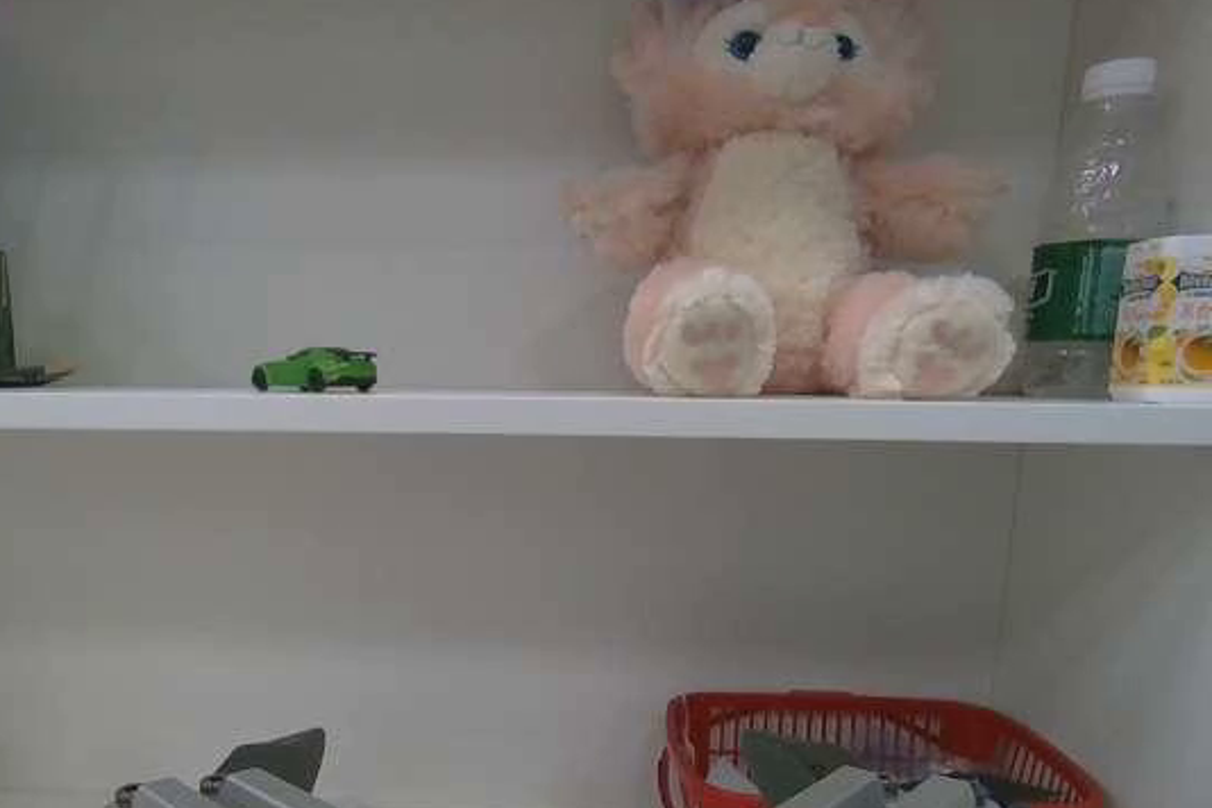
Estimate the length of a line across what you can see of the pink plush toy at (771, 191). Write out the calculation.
Physical size: about 24.0 cm
Edges: (570, 191), (995, 191)
Apparent size = 995 - 570 = 425 px
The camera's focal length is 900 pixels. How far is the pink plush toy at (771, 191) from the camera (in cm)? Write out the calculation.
Depth = focal length * physical size / apparent size = 900 * 24.0 / 425 = 50.8 cm
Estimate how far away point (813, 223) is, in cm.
49.6
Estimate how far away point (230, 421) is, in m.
0.444
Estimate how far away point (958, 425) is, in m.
0.414
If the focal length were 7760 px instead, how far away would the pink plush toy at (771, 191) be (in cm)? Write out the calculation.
Depth = focal length * physical size / apparent size = 7760 * 24.0 / 425 = 438.2 cm
